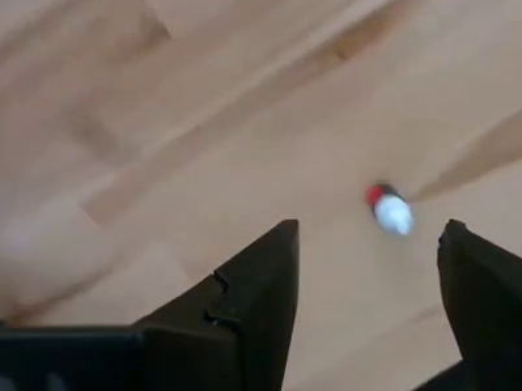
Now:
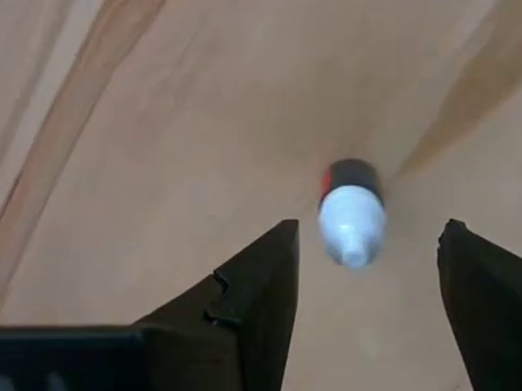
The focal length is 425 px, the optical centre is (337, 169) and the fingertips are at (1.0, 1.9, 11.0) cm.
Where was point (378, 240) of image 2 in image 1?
[407, 233]
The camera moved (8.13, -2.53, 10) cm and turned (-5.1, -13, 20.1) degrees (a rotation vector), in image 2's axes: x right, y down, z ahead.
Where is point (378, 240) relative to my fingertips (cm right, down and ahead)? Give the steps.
Same point in image 1: (407, 233)
Lens distortion: small
Corrected for the turn = (407, 233) rotated by (5.1, 13, -20.1) degrees = (522, 151)
Shift in x = 522 - 378 = 144 px
Pixels from centre = 522 - 337 = 185 px
Depth = (focal length * move right - pixels from centre * move ahead) / shift = (425 * 8.13 - 185 * 10) / 144 = (3455.25 - 1850) / 144 = 1605.25 / 144 = 11.1 cm
Right of the camera = (x - centre x) * depth / focal length = (378 - 337) * 11.1 / 425 = 1.1 cm
Down from the camera = (y - centre y) * depth / focal length = (240 - 169) * 11.1 / 425 = 1.9 cm
From the fingertips = (right, down, depth) - fingertips = (1.1, 1.9, 11.1) - (1.0, 1.9, 11.0) = (0.1, 0.0, 0.1) cm
Between the fingers? yes
